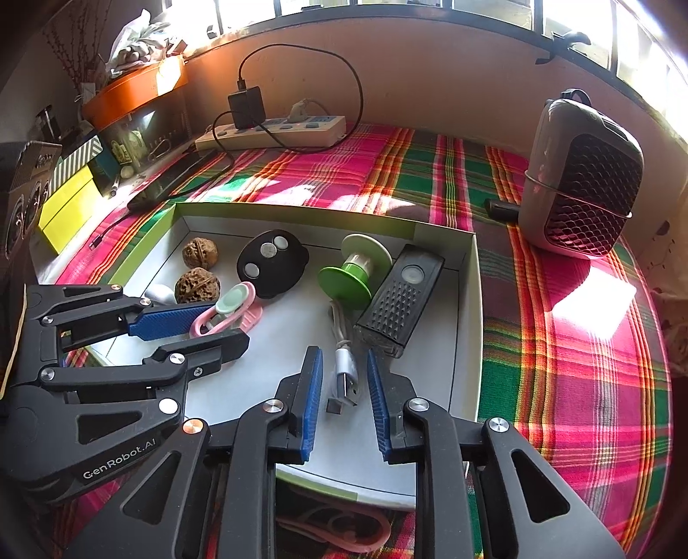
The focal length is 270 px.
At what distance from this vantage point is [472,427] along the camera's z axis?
0.222 ft

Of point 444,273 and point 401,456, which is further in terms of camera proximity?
point 444,273

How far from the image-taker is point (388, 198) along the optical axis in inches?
8.83

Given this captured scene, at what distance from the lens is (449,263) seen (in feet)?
0.538

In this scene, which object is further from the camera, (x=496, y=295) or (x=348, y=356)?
(x=496, y=295)

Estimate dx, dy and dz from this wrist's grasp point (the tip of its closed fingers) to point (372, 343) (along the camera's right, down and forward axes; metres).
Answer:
(0.014, -0.009, 0.003)

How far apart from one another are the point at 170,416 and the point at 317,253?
5.60 inches

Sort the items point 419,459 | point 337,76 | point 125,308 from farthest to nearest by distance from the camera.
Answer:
point 337,76 → point 125,308 → point 419,459

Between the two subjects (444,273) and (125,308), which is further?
(444,273)

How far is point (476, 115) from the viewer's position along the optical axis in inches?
11.83

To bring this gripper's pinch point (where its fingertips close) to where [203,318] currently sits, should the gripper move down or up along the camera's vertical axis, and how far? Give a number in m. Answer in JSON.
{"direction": "up", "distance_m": 0.020}

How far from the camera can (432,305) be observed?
0.155m

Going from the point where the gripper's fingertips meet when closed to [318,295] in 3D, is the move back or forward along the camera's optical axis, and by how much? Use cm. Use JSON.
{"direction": "forward", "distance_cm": 3.6}

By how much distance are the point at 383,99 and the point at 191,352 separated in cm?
42.5

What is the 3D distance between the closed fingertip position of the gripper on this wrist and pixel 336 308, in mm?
31

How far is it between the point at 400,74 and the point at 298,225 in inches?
12.83

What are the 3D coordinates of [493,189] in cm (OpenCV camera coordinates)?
(16.7, -10.9, 24.2)

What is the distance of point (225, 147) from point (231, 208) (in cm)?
25.2

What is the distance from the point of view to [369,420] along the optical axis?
118mm

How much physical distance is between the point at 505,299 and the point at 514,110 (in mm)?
327

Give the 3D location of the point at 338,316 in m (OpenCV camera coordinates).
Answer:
(-0.002, 0.015, 0.144)

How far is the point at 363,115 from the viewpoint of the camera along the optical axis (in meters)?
0.370

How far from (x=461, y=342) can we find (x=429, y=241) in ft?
0.210

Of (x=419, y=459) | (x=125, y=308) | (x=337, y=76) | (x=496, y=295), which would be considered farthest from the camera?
(x=337, y=76)

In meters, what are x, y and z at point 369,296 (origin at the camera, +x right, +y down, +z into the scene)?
(0.014, 0.004, 0.136)

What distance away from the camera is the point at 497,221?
0.679ft

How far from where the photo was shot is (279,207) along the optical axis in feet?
0.562
